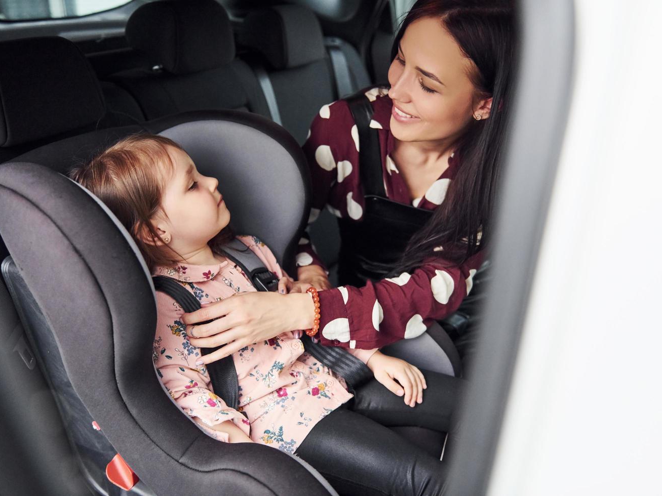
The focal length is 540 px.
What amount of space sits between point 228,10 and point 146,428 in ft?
7.88

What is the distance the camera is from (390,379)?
1.11 meters

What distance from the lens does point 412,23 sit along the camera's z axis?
3.65 feet

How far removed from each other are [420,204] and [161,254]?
61 cm

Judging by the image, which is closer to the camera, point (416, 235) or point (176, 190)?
point (176, 190)

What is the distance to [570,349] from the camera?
48cm

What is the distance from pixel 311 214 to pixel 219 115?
369 mm

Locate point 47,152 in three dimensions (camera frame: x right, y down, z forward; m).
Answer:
(-0.47, -0.16, 0.90)

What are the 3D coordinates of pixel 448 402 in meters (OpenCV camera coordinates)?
(0.24, 0.32, 1.11)

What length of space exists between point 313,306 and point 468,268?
1.32ft

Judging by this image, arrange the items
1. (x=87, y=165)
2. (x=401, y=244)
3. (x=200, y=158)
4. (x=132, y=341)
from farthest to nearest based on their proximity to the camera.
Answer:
(x=401, y=244) → (x=200, y=158) → (x=87, y=165) → (x=132, y=341)

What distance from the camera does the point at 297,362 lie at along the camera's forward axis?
110cm

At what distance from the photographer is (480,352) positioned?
1.73 ft

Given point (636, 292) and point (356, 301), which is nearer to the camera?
point (636, 292)

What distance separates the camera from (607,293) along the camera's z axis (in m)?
0.45

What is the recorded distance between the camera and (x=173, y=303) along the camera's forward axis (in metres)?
0.93

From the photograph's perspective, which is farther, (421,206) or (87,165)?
(421,206)

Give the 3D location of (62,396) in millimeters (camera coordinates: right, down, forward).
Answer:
(-508, 281, 1022)

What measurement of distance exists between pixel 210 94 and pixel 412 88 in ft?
3.30

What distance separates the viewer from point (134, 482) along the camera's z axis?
95cm

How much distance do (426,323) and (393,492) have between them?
0.38 m

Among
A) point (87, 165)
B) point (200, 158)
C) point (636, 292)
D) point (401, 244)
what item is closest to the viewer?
point (636, 292)

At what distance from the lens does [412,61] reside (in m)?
1.10
